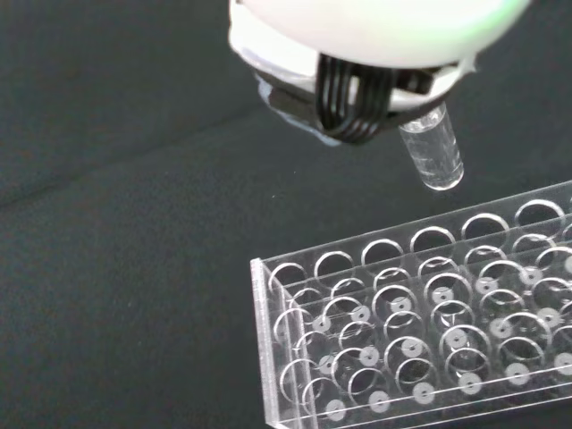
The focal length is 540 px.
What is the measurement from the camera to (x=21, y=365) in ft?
1.218

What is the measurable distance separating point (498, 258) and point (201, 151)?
0.736 feet

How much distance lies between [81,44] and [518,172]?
16.18 inches

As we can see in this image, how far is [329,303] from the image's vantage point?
321 mm

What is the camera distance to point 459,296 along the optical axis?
30.3 centimetres

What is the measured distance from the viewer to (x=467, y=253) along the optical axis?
0.312m

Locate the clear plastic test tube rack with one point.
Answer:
(421,339)

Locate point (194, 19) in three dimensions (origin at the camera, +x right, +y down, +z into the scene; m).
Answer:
(-0.084, -0.176, 0.492)

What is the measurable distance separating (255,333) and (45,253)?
18.6cm

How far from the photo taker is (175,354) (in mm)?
340

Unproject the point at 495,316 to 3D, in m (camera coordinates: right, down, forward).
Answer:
(0.110, 0.054, 0.292)

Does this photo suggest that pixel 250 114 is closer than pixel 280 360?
No

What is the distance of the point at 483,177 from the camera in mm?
335

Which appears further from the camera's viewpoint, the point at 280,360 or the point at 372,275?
the point at 372,275

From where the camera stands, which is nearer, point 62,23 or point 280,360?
point 280,360

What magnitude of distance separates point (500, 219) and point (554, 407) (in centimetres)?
10.4

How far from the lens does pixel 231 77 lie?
443mm

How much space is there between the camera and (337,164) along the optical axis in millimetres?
371
